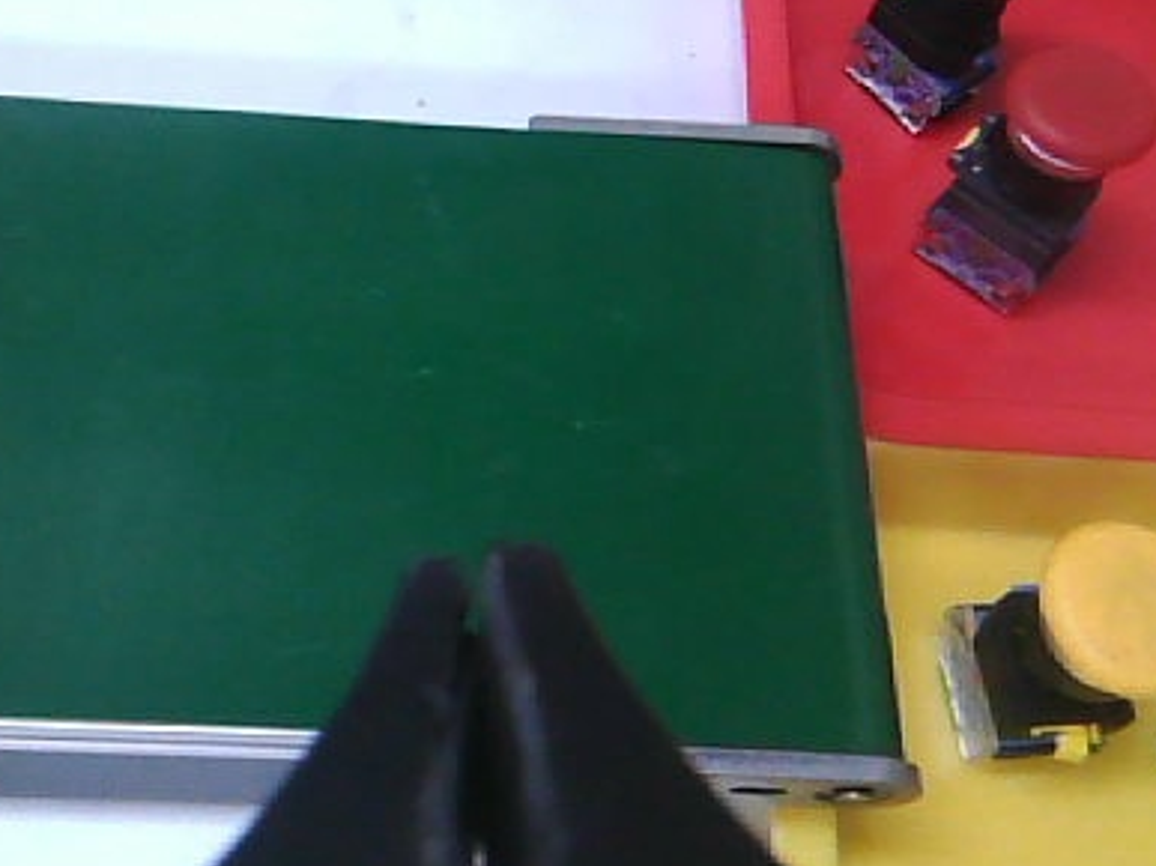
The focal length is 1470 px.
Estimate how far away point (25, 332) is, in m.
0.327
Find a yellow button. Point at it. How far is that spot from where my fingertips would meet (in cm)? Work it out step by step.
Where the fingertips would meet: at (509, 670), depth ≈ 11.7 cm
Yellow button: at (1127, 607), depth ≈ 30.5 cm
Ahead = object depth - fingertip depth = 30.5 - 11.7 = 18.8 cm
Right of the fingertips ≈ 13.2 cm
Down from the fingertips ≈ 3.8 cm
Straight-line distance = √(ahead² + right² + down²) = √(18.8² + 13.2² + 3.8²) = 23.3 cm
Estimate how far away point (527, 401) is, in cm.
32.8
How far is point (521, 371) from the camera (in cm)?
33.2
